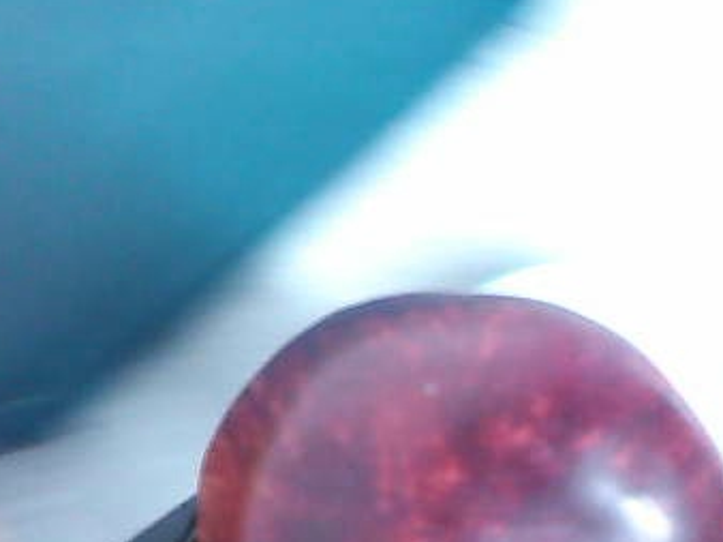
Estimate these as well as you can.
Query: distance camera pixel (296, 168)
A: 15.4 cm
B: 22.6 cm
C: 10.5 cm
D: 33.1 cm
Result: D: 33.1 cm
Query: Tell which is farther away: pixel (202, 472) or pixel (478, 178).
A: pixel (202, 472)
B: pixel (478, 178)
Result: B: pixel (478, 178)
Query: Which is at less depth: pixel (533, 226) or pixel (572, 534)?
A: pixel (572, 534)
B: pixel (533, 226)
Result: A: pixel (572, 534)
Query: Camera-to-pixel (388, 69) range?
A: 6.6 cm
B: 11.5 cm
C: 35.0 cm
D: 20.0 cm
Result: C: 35.0 cm
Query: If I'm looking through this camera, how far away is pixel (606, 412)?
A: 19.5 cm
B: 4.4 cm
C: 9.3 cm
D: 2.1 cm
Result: C: 9.3 cm
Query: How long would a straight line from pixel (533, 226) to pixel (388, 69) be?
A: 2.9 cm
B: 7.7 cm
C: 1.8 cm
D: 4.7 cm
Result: B: 7.7 cm
